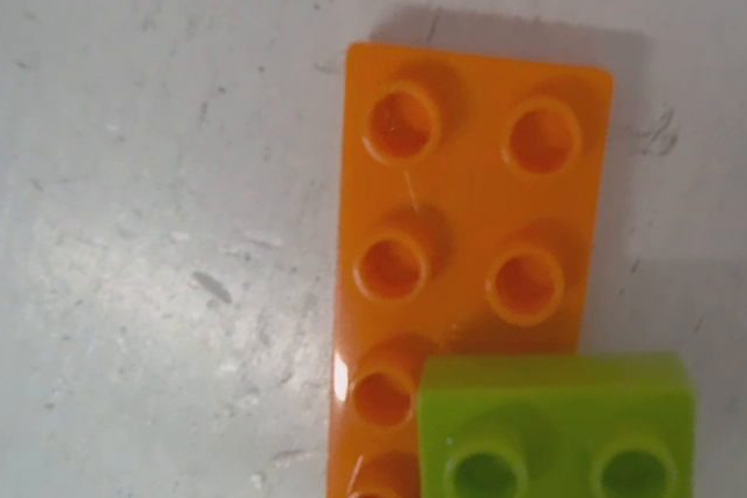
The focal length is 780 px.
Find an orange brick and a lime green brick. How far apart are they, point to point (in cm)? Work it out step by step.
Orange brick: at (470, 180), depth ≈ 9.4 cm
Lime green brick: at (559, 482), depth ≈ 9.3 cm
Gap across the image ≈ 3.5 cm
Depth gap = 9.4 − 9.3 = 0.1 cm
Straight-line distance = √(gap across the image² + depth gap²) = √(3.5² + 0.1²) = 3.5 cm
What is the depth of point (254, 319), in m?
0.109
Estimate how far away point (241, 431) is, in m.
0.113
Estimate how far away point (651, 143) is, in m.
0.100
